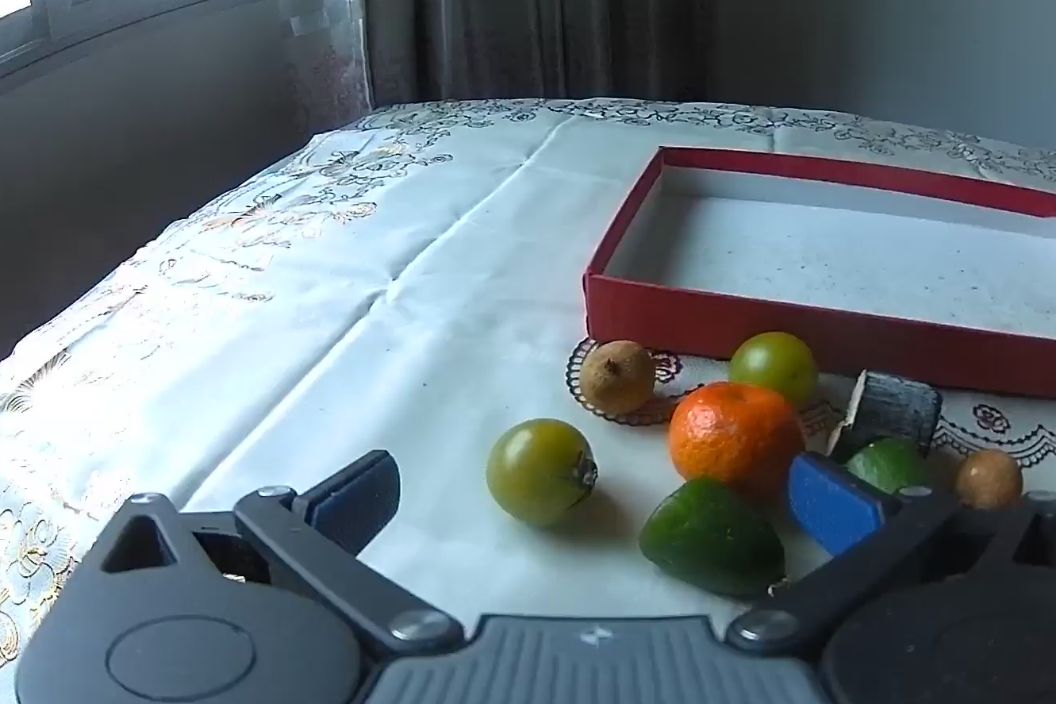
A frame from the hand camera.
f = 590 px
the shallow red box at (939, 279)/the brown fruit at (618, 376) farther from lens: shallow red box
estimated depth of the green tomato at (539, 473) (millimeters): 174
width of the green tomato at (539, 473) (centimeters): 3.4
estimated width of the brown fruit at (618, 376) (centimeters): 2.8
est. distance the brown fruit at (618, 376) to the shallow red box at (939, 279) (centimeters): 21.2
